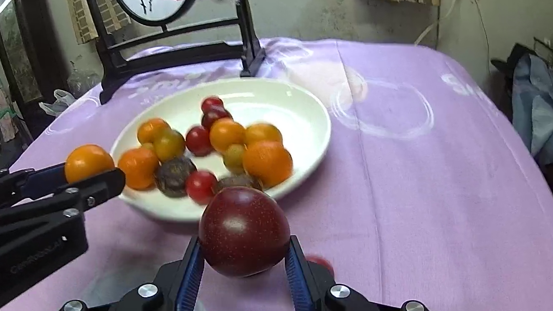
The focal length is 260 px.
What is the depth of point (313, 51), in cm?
45.9
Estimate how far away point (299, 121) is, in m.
0.300
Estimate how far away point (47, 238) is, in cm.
7.3
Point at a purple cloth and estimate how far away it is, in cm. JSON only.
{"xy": [427, 201], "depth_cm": 19.4}
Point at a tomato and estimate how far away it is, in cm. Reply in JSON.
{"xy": [200, 184], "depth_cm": 22.2}
